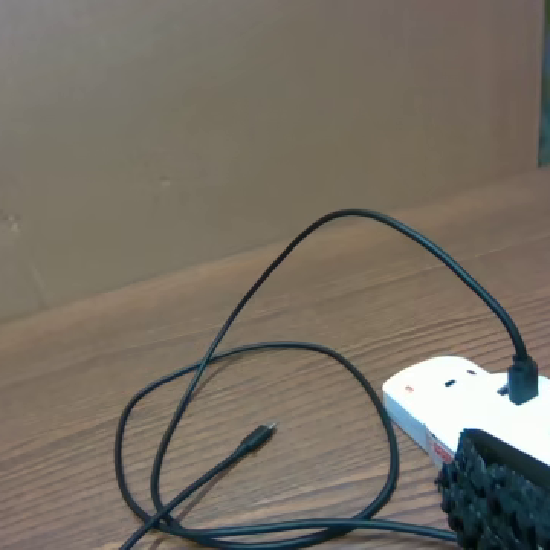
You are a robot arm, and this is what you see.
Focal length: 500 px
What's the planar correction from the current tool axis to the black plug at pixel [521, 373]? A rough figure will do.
right by 0.16 m, down by 0.08 m
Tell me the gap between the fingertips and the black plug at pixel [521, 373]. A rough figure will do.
0.23 m
